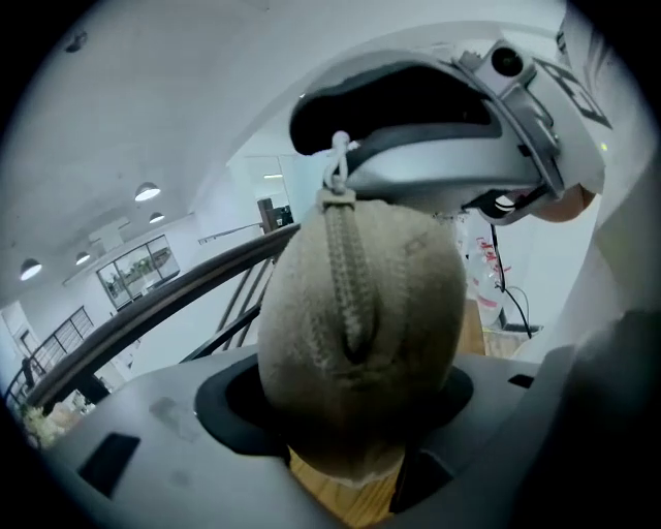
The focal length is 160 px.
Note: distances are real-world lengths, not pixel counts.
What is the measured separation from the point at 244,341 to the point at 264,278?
35.03 inches

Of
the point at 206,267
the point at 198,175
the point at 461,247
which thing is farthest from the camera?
the point at 198,175

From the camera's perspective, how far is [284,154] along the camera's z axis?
316.2cm

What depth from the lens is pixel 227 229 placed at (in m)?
3.227

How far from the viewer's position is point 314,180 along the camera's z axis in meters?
3.423

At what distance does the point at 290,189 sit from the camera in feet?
11.358

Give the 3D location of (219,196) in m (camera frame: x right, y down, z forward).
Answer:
(-2.485, -1.446, 2.800)

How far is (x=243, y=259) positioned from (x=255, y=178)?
11.522 feet

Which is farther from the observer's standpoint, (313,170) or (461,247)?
(313,170)

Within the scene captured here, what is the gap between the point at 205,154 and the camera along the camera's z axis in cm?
198.5

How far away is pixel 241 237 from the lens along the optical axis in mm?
1787

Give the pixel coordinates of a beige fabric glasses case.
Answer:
(356,332)

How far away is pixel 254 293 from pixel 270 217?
102.6 cm

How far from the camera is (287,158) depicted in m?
3.281

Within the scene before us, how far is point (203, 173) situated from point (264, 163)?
52.78 inches

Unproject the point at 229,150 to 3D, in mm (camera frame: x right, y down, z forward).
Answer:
(-1523, -1656, 1737)

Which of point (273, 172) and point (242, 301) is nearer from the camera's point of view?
point (242, 301)

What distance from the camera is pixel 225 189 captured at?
2.564m
